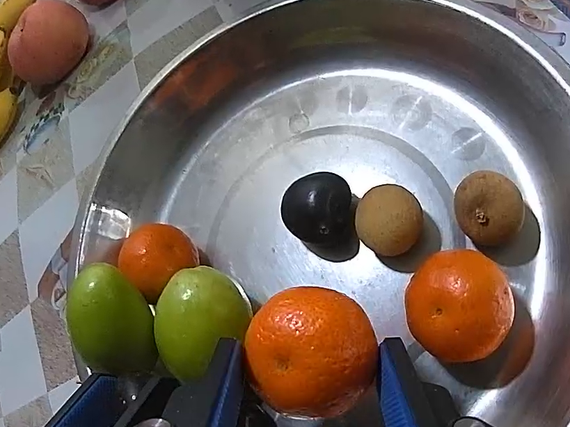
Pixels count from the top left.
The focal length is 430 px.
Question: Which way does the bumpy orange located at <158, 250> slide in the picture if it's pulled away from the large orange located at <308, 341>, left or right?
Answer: left

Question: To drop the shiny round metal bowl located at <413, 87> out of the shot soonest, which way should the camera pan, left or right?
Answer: left

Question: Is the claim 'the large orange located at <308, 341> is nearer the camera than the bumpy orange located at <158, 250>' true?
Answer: yes

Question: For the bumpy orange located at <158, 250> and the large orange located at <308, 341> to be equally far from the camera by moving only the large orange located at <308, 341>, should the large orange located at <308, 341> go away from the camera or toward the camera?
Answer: away from the camera

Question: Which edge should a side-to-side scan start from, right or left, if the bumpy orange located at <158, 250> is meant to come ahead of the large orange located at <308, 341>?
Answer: left

